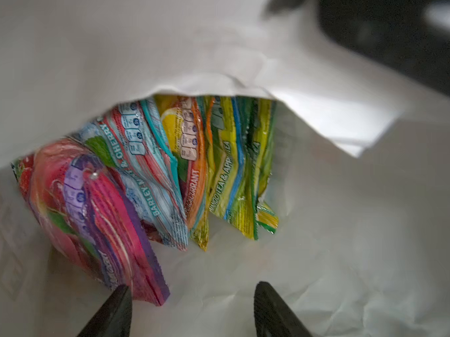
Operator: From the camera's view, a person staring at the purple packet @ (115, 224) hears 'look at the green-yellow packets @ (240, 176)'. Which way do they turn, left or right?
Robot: Right
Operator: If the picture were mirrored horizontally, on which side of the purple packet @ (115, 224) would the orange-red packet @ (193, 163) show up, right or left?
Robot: Left
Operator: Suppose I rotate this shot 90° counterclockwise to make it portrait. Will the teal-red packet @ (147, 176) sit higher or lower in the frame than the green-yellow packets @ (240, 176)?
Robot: Lower
